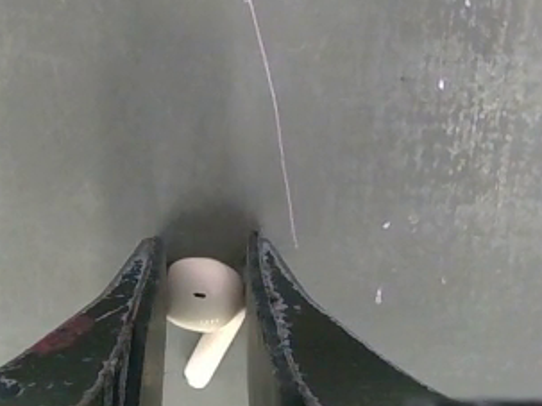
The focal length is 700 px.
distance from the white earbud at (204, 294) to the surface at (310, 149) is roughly 37 mm
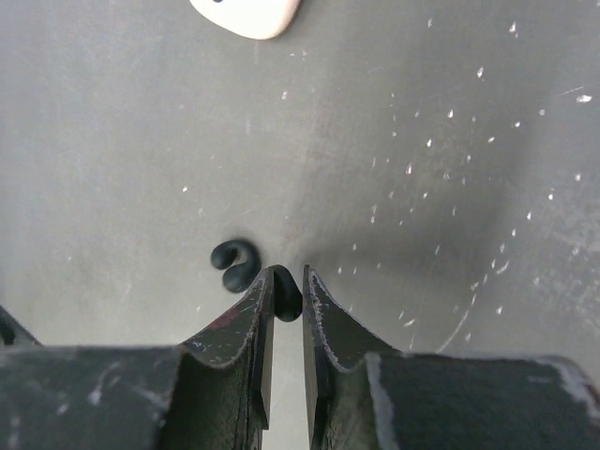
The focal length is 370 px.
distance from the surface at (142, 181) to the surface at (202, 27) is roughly 93 mm
